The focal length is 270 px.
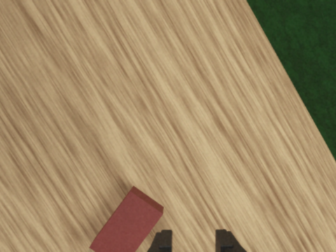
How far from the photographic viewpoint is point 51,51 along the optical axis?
0.26m

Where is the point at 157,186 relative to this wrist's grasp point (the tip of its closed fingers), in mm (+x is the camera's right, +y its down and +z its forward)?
(-26, -14, 106)

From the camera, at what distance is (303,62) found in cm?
77.7

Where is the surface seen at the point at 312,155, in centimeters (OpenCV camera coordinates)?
(14.7, 3.0, 26.2)

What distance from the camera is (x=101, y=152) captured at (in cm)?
26.4

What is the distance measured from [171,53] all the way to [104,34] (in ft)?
0.21

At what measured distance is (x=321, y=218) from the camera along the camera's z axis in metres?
0.27

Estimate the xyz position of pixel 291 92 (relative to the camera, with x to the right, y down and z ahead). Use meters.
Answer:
(0.123, -0.033, 0.258)

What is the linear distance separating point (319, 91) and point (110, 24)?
73.3 centimetres

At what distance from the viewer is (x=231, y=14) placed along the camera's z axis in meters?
0.26

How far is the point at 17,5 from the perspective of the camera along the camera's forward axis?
0.843ft

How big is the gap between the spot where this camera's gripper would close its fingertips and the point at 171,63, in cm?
16.7

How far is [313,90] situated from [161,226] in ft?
2.44

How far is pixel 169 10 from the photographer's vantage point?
0.26 meters

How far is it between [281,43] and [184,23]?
0.70 meters

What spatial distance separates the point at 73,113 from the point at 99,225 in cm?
11.3

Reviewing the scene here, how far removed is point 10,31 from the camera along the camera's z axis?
258 mm

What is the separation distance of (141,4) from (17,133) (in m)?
0.17

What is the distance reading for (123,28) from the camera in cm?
25.7

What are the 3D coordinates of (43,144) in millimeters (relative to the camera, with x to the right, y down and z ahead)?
(-119, 18, 264)
